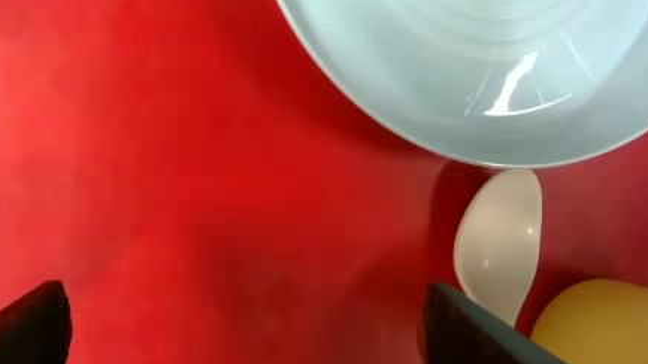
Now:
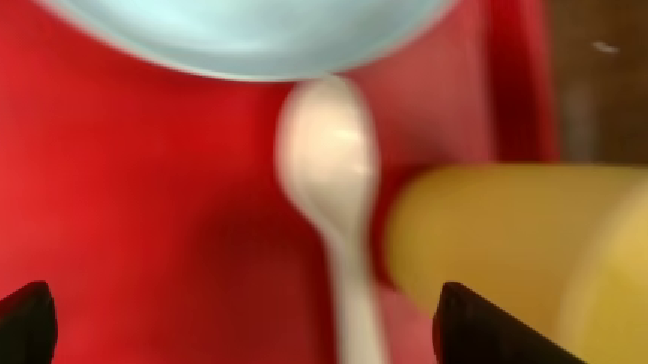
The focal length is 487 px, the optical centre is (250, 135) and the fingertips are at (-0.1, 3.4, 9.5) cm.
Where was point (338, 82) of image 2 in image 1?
[530, 177]
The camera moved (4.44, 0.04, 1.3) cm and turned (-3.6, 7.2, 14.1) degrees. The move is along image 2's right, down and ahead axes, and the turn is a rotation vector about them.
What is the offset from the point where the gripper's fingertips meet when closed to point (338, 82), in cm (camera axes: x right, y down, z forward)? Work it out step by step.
Match in image 1: (530, 177)
Lens distortion: small
Corrected for the turn = (530, 177) rotated by (3.6, -7.2, -14.1) degrees = (452, 87)
Shift in x = 452 - 338 = 114 px
Pixels from centre = 452 - 250 = 202 px
Depth = (focal length × move right - pixels from centre × move ahead) / shift = (487 × 4.44 - 202 × 1.3) / 114 = (2162.28 - 262.6) / 114 = 1899.68 / 114 = 16.7 cm
Right of the camera = (x - centre x) × depth / focal length = (338 - 250) × 16.7 / 487 = 3.0 cm
Down from the camera = (y - centre y) × depth / focal length = (82 - 135) × 16.7 / 487 = -1.8 cm
Offset = (right, down, depth) - fingertips = (3.0, -1.8, 16.7) - (-0.1, 3.4, 9.5) = (3.1, -5.2, 7.2) cm
If I closed now, would that point be between the fingertips? no
